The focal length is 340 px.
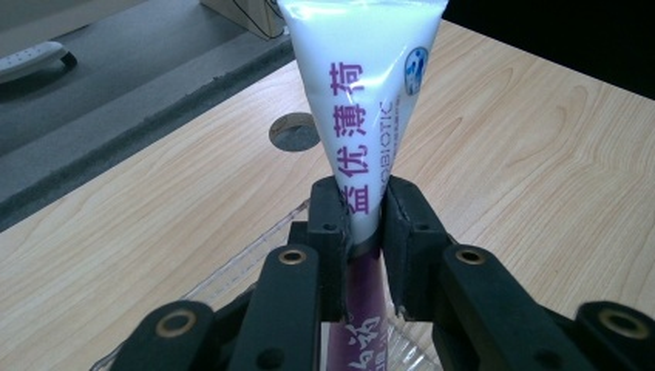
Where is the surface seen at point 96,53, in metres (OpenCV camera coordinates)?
(-1.025, -0.587, 1.473)

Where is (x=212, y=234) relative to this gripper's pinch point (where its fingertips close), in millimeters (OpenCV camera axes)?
(-93, 27, 128)

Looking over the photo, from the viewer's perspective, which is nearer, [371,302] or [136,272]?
[371,302]

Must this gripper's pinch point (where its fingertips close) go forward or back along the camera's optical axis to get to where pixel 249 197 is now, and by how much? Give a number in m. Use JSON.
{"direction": "forward", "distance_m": 0.146}

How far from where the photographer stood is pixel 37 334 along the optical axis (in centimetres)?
20.5

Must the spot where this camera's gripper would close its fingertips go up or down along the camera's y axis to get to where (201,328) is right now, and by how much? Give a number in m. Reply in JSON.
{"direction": "down", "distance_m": 0.016}

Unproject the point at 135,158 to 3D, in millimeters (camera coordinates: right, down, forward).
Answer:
(-166, -24, 288)

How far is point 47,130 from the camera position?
1.191 m

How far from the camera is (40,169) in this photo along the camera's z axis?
108.5cm

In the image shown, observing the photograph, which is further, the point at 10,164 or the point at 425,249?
the point at 10,164

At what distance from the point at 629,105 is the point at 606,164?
0.084 m

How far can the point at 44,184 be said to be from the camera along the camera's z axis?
3.429ft

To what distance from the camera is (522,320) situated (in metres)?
0.054

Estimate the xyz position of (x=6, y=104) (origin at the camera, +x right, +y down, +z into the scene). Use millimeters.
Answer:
(-1236, -314, 1285)

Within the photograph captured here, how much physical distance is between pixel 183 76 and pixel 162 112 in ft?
0.695

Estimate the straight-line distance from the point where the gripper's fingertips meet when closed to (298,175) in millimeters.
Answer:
160

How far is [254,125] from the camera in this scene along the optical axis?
0.305 metres

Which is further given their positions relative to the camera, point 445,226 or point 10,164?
point 10,164

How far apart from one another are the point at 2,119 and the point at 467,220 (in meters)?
1.662

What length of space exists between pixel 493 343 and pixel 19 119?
1680 millimetres

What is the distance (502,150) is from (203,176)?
0.246m

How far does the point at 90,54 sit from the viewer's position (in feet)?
4.819

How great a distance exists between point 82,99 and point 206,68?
48.0 centimetres

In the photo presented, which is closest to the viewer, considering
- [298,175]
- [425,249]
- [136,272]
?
[425,249]

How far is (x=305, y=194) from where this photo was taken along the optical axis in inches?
10.19

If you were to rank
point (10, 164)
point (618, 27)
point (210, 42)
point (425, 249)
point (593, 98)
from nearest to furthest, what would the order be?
point (425, 249), point (593, 98), point (618, 27), point (10, 164), point (210, 42)

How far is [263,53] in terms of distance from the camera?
142.1 cm
